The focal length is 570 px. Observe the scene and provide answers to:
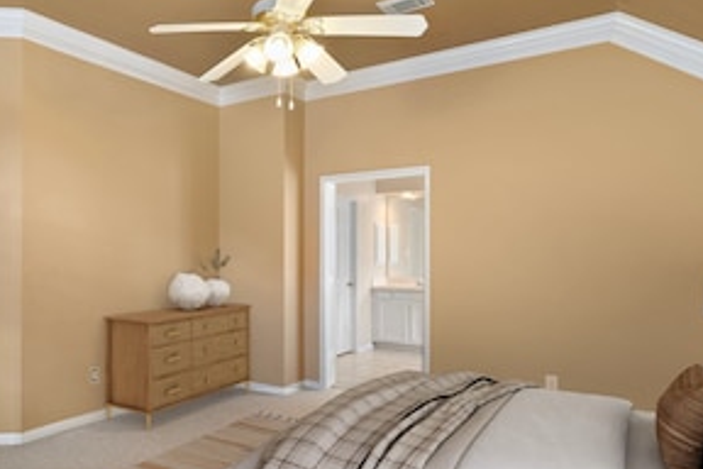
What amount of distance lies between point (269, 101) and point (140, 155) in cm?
137

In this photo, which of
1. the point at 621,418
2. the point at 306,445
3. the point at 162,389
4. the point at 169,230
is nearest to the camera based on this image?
the point at 306,445

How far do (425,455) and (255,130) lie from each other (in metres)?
4.06

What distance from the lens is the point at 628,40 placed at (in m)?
4.42

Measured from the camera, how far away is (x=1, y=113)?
3437mm

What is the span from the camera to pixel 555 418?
234cm

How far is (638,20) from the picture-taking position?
169 inches

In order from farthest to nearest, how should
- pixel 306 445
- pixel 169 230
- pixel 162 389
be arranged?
pixel 169 230 > pixel 162 389 > pixel 306 445

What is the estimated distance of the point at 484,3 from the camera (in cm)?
398

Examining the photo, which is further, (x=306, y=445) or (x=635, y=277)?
(x=635, y=277)

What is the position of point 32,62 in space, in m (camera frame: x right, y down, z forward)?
(-2.23, -1.21, 3.56)

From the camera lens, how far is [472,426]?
2.16 meters

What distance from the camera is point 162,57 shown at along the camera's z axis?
4473 mm

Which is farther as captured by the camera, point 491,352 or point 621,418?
point 491,352

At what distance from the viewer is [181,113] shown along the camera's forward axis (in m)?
4.99

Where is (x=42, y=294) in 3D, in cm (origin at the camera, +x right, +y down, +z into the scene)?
(-222, 43, 365)

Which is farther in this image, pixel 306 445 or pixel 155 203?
pixel 155 203

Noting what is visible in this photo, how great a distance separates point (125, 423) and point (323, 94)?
3400 millimetres

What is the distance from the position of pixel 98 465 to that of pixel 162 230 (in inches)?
83.7

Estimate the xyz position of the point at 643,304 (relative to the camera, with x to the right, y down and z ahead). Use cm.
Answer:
(184, 47, 439)

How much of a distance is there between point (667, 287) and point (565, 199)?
0.84m

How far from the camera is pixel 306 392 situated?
5.41 m

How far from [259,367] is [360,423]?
3.41m
